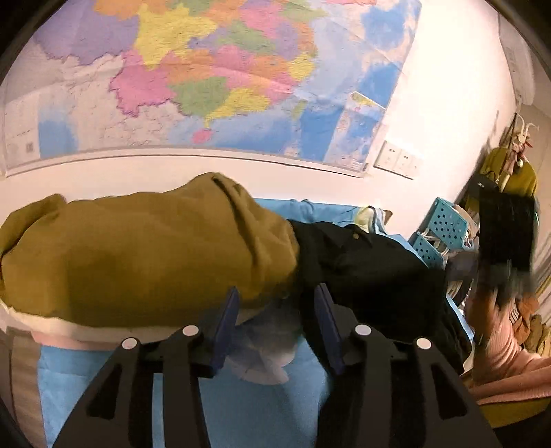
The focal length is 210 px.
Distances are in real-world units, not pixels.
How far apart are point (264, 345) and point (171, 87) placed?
419mm

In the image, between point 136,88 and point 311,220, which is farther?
point 311,220

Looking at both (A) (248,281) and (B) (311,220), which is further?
(B) (311,220)

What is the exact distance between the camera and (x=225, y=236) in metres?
0.24

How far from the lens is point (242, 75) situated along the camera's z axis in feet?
0.89

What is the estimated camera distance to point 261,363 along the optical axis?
25.2cm

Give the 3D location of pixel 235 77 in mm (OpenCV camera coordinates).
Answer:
(-63, -259, 269)

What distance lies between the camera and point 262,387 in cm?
23.3

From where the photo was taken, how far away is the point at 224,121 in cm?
32.2

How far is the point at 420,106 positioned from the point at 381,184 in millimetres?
279

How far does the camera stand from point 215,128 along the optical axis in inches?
12.81

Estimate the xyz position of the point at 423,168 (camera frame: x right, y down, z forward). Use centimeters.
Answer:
(52.9, -24.2, 58.8)

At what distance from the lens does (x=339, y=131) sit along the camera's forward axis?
0.40 m

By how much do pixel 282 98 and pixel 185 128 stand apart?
0.18 metres

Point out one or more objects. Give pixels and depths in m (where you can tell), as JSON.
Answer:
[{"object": "mustard coat", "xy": [137, 258], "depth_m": 0.177}, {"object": "wall map", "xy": [224, 75], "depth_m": 0.261}, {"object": "black buttoned garment", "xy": [372, 272]}, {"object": "blue sheet", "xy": [241, 406], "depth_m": 0.213}]

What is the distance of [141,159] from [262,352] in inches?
14.81

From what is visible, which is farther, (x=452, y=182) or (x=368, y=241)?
(x=452, y=182)

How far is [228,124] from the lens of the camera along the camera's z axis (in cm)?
33.0
